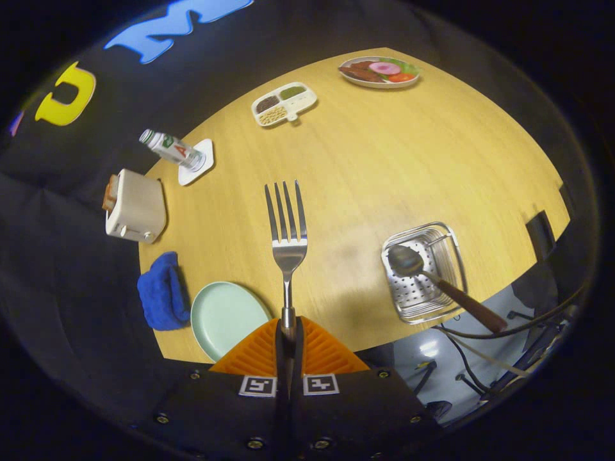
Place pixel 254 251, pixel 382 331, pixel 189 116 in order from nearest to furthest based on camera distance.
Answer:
pixel 382 331
pixel 254 251
pixel 189 116

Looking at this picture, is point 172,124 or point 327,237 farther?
point 172,124

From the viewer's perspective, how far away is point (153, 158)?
564mm

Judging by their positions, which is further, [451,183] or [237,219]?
[237,219]

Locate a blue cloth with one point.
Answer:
(163, 292)

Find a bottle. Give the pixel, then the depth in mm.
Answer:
(172, 147), 352 mm

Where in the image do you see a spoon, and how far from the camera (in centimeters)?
(405, 260), 23.6 centimeters

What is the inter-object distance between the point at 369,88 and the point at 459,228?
0.402 meters

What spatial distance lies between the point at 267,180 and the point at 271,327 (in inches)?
12.97

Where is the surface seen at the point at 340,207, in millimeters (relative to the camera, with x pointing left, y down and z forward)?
(-52, -41, 322)

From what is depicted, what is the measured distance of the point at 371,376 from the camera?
2.42 inches

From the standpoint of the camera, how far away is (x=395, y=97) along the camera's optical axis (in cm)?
32.6

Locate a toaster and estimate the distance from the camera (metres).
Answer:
(134, 207), 0.355 metres

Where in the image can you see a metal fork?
(290, 252)

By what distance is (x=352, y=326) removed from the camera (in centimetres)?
27.0

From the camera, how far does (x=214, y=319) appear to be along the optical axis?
1.125 feet

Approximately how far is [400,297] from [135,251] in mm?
764

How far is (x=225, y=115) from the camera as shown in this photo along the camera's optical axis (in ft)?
1.691

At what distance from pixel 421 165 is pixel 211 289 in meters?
0.451

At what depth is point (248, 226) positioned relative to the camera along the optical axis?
1.236ft

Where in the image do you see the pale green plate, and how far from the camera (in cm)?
(223,314), 34.0 cm

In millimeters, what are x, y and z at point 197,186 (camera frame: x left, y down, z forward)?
(279, -133, 464)

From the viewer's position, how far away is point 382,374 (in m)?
0.061
